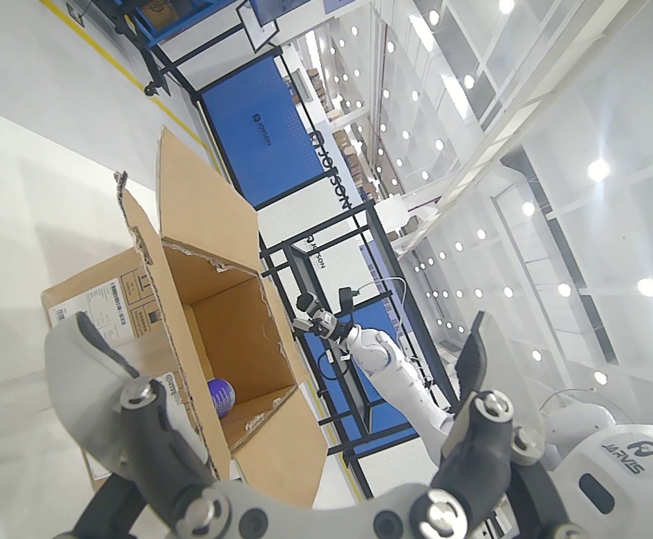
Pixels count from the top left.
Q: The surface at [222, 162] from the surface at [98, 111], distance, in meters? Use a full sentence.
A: The surface at [98, 111] lies at a distance from the surface at [222, 162] of about 1.824 meters.
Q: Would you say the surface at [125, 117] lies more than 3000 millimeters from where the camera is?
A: Nope
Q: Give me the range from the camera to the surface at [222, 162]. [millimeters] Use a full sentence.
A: Measured from the camera, the surface at [222, 162] is 3586 millimeters away.
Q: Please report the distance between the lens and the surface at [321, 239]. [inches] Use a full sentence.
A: The depth of the surface at [321, 239] is 133.4 inches.
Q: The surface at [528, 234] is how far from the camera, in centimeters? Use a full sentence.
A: The surface at [528, 234] lies at roughly 499.1 centimeters from the camera.
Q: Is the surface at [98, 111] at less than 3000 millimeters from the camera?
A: Yep
